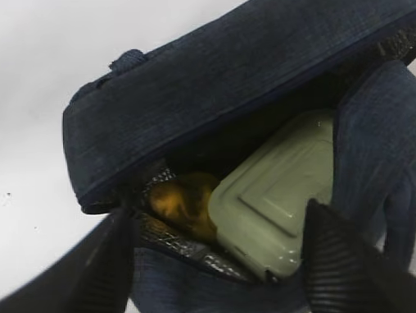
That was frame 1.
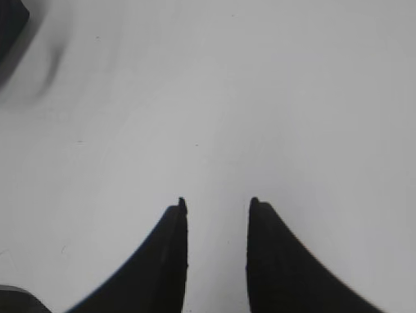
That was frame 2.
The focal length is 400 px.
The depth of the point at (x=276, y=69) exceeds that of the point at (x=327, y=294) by 39.0 centimeters.
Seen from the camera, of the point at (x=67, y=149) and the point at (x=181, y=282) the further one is the point at (x=67, y=149).
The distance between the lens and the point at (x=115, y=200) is 37.3 centimeters.
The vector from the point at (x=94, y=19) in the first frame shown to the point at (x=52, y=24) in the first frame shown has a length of 7.3 centimeters.
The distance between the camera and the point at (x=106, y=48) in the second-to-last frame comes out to 54.5 centimeters.
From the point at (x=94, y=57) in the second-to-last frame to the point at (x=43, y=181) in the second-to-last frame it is 18.1 centimeters.
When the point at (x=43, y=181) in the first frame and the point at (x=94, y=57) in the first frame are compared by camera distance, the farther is the point at (x=94, y=57) in the first frame.
